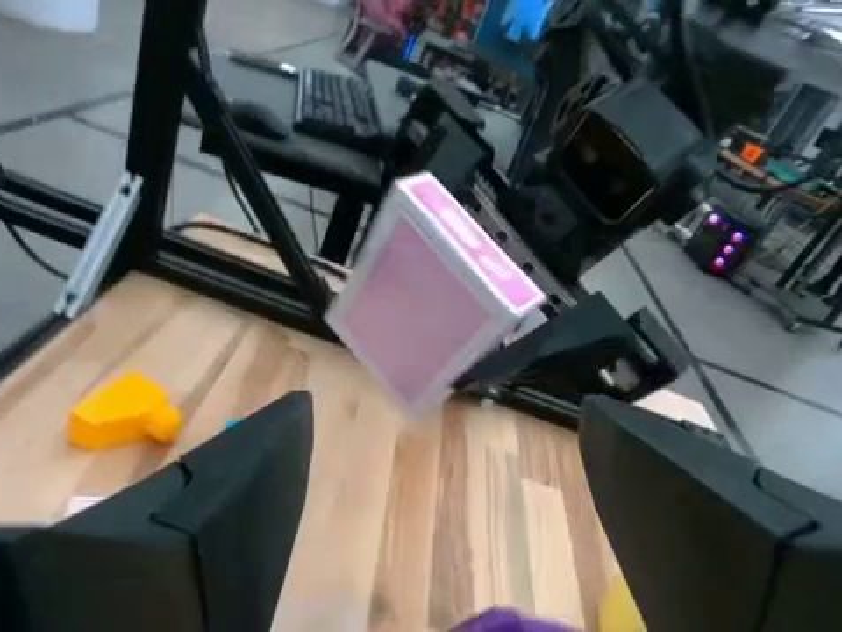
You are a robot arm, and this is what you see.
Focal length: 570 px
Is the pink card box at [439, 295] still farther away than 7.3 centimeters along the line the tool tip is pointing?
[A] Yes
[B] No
A

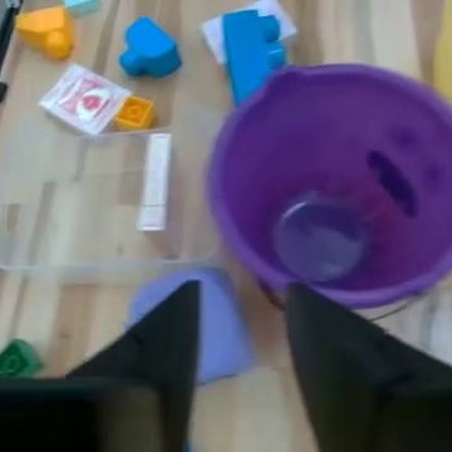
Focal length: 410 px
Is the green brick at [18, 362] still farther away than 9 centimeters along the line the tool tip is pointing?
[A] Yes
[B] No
A

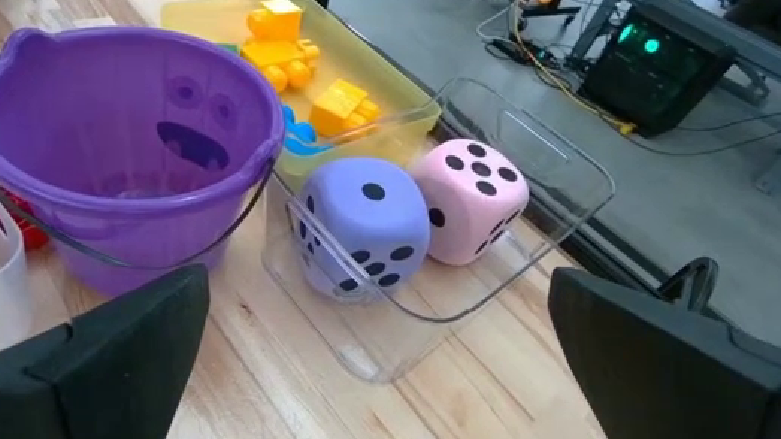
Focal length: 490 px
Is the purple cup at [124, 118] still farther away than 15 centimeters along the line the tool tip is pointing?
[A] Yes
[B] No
A

